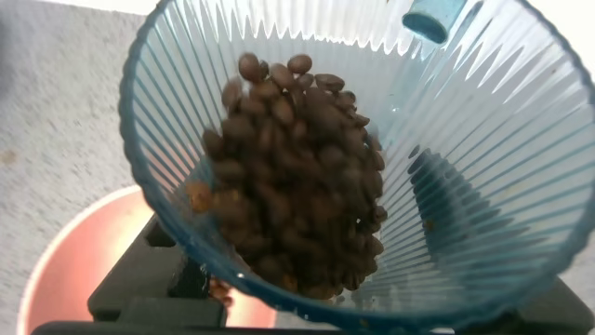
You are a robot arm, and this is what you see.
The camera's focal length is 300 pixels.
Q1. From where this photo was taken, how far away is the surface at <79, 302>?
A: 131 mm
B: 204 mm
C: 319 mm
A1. B

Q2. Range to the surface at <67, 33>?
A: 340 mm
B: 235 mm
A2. A

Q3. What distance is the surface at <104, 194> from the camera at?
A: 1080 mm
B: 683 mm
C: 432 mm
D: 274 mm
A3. D

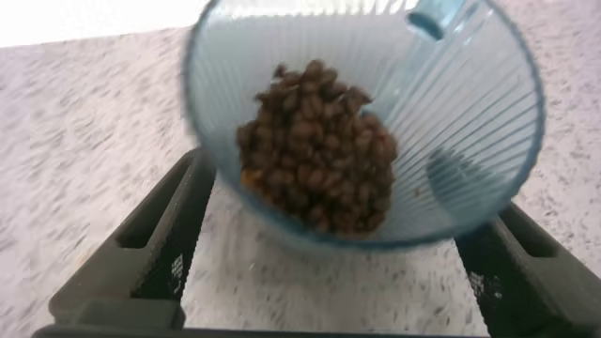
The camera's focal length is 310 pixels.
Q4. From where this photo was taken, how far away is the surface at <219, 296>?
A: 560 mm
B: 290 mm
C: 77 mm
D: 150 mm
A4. D

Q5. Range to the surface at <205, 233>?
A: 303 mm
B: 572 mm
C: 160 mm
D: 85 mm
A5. C

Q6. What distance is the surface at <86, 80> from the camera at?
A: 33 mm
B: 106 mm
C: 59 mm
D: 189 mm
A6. D

